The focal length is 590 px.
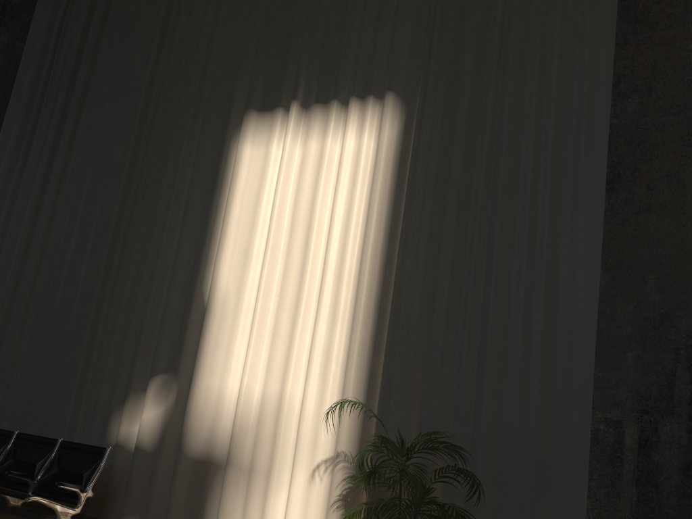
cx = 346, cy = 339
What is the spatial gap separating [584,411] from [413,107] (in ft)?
10.3

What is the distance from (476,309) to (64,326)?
185 inches

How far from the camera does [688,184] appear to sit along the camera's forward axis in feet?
14.7

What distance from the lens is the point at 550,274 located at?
460cm

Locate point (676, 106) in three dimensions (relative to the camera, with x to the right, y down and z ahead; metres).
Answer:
(2.60, -1.83, 4.66)

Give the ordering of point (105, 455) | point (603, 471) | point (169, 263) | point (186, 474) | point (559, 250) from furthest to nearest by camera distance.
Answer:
1. point (169, 263)
2. point (186, 474)
3. point (105, 455)
4. point (559, 250)
5. point (603, 471)

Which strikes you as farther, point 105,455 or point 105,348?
point 105,348

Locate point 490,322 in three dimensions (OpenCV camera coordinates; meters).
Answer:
(1.15, -0.14, 4.73)

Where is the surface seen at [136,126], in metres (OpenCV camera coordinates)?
(-2.44, -2.49, 6.93)

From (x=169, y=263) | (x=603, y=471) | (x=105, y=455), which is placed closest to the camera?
(x=603, y=471)

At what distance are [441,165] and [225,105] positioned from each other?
107 inches

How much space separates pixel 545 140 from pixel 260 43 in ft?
11.1

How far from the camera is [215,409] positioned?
559 centimetres

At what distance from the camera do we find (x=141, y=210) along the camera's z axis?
6.61 m

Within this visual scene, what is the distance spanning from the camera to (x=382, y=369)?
4.90 metres

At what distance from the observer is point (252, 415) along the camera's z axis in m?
5.46

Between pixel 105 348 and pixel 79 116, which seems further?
pixel 79 116

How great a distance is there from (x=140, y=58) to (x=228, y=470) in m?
5.22

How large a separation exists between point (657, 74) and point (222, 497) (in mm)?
5060

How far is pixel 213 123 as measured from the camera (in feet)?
21.2

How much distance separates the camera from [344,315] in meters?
5.28

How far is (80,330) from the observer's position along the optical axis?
663cm

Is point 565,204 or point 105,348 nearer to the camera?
point 565,204
